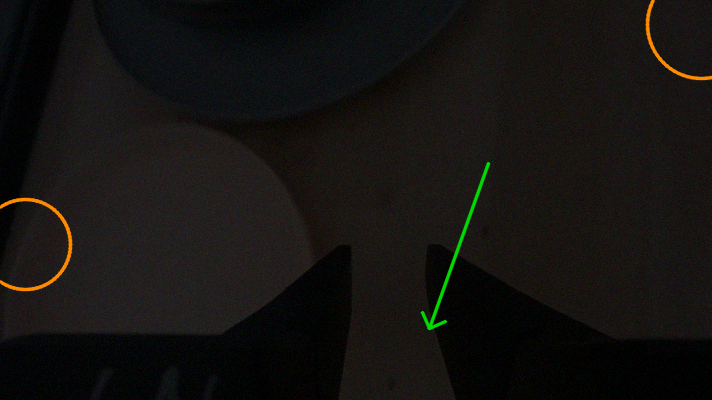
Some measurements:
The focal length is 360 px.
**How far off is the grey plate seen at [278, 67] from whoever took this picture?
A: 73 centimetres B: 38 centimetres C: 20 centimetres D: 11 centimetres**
C

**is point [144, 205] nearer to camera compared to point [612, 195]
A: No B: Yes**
A

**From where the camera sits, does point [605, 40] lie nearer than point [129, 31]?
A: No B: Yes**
B

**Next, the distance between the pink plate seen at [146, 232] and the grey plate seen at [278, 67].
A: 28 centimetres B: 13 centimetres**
B

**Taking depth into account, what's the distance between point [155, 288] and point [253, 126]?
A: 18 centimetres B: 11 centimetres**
B

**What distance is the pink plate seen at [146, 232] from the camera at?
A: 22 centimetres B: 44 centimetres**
A

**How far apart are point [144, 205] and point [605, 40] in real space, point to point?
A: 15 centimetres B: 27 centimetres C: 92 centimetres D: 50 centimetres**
B

